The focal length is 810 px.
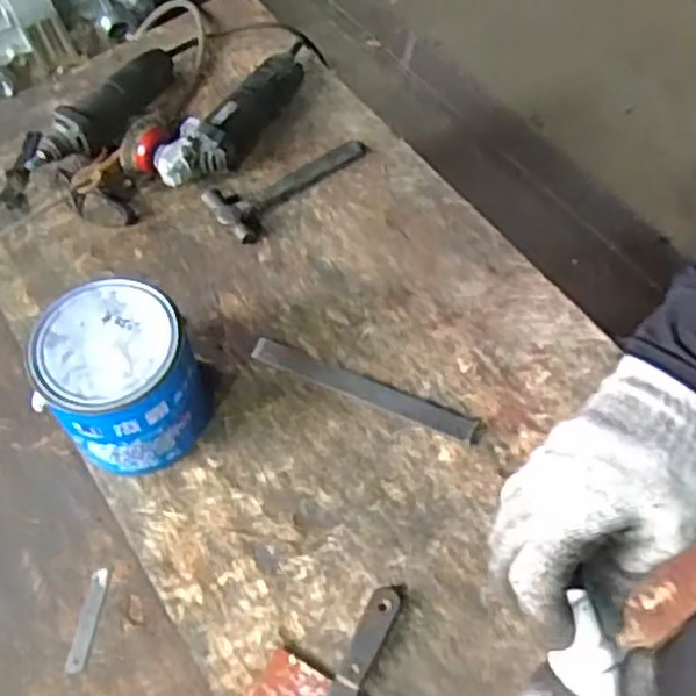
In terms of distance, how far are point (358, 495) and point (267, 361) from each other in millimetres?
195

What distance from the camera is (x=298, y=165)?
1.104 m

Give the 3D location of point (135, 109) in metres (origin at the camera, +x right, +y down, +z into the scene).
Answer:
(-0.318, -0.357, 1.185)

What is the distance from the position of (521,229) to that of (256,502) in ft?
2.861

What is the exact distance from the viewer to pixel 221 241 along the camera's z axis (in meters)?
1.057

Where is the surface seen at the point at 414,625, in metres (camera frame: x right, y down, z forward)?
(0.064, 0.268, 0.808)

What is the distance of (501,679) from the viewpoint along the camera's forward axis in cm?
79.3

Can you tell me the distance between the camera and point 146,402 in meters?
0.774

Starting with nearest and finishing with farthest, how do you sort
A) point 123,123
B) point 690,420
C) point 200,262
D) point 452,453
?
1. point 690,420
2. point 452,453
3. point 200,262
4. point 123,123

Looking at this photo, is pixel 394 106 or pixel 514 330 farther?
pixel 394 106

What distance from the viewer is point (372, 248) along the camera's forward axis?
1031mm

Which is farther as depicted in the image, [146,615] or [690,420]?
[146,615]

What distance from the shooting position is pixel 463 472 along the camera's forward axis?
0.883 meters

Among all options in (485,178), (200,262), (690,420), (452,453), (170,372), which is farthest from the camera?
(485,178)

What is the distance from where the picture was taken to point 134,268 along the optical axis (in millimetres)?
1046

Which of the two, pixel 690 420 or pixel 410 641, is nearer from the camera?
pixel 690 420

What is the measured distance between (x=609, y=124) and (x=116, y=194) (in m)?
1.164

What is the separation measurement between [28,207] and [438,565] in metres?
0.741

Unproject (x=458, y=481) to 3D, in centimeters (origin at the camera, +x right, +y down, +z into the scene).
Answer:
(11.7, 14.1, 87.9)

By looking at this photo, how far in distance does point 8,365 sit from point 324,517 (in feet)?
1.450

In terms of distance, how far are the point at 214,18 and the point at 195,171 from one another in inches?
14.36

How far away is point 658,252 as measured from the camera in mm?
1557

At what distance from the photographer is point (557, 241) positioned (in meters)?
1.530
